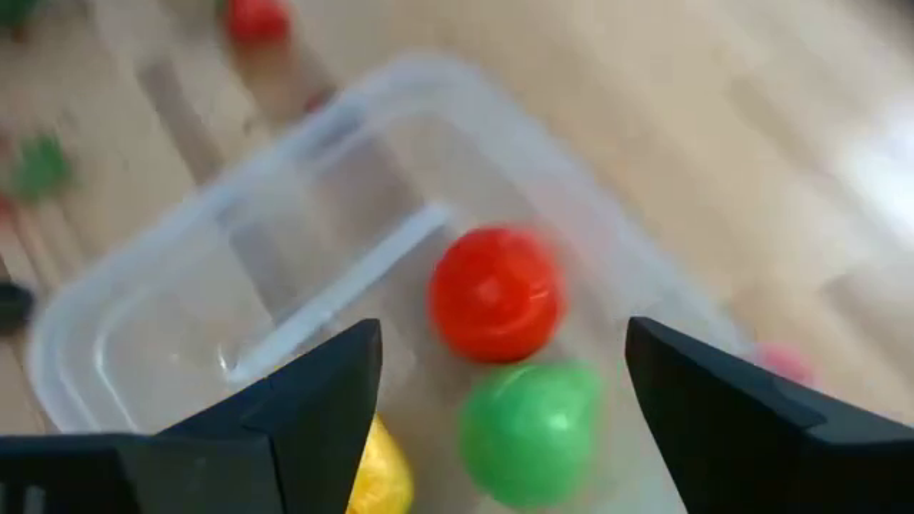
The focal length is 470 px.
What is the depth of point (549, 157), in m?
0.23
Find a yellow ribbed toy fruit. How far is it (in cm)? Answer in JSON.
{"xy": [382, 490], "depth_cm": 15.4}
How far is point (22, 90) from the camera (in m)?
0.22
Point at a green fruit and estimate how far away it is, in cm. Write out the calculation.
Position in the image: (534, 407)
Endpoints: (460, 436), (597, 436)
Apparent size = 597 - 460 = 137 px
Real size ~ 4.7 cm
Depth = focal length * real size / apparent size = 470 * 4.7 / 137 = 16.1 cm
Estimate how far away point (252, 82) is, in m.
0.23
